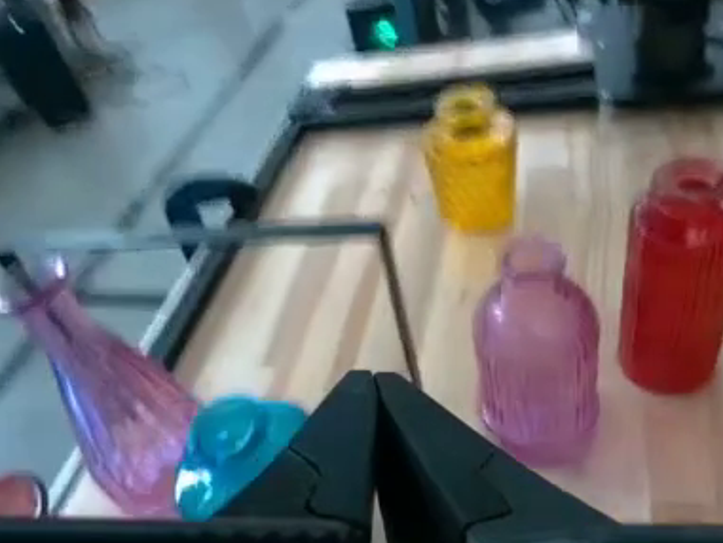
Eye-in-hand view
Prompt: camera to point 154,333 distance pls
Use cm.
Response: Around 47.6 cm.

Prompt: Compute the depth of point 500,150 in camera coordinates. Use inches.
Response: Around 18.2 in.

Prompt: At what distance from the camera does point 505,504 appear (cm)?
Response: Around 6.2 cm.

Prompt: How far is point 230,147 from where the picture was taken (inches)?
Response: Around 104.2 in.

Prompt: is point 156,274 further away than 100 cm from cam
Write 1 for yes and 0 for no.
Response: 1

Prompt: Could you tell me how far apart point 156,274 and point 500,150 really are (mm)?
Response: Around 1780 mm.

